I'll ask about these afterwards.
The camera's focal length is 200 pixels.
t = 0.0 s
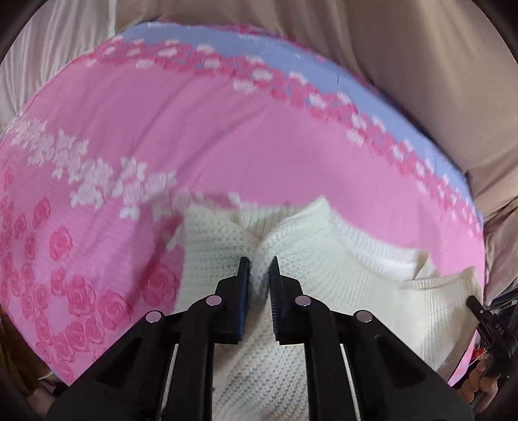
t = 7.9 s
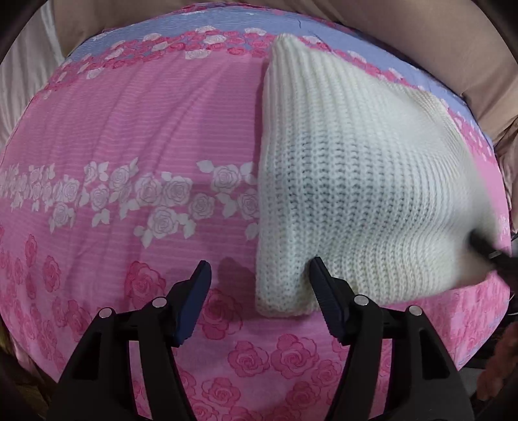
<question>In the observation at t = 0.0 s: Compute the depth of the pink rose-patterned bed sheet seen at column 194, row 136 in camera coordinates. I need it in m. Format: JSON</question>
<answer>{"value_m": 0.202}</answer>
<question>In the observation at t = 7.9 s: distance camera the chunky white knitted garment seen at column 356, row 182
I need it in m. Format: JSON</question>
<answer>{"value_m": 0.104}</answer>
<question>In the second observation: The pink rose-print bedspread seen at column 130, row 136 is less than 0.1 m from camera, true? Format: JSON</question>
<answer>{"value": false}</answer>
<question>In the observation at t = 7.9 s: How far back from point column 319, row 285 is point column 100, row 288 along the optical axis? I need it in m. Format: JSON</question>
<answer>{"value_m": 0.022}</answer>
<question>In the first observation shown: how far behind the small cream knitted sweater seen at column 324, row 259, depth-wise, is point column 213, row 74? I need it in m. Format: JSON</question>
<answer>{"value_m": 0.090}</answer>
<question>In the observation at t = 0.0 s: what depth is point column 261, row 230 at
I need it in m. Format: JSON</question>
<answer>{"value_m": 0.149}</answer>
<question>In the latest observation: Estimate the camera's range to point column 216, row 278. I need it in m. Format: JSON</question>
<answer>{"value_m": 0.139}</answer>
